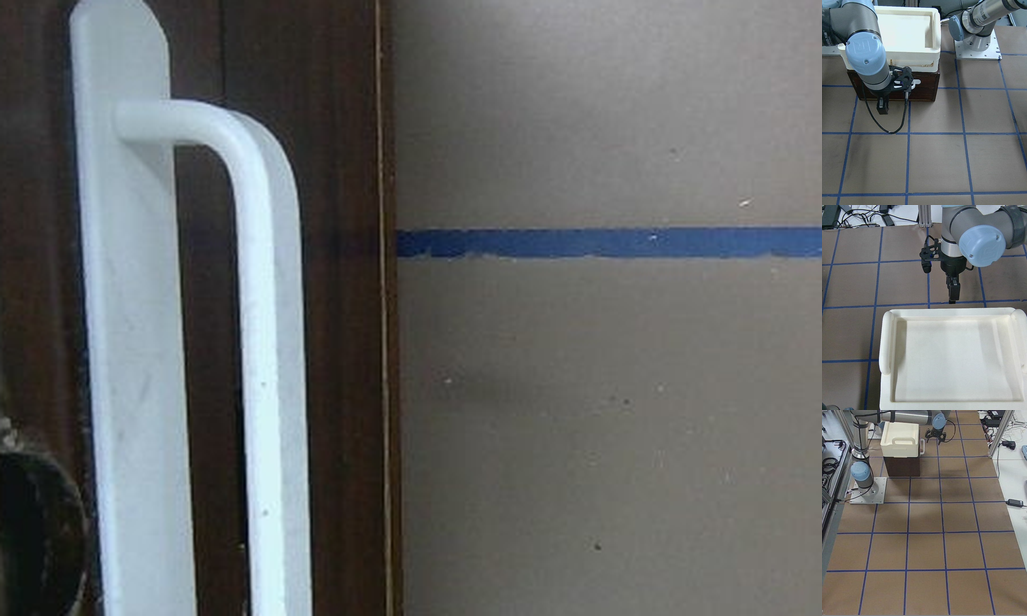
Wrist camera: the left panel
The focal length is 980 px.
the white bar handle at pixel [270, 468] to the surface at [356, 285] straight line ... 13.6 centimetres.
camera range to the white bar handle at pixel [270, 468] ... 18.8 centimetres.
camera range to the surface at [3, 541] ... 17.7 centimetres.
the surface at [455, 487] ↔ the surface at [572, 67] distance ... 15.0 centimetres.
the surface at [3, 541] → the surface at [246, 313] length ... 5.8 centimetres.
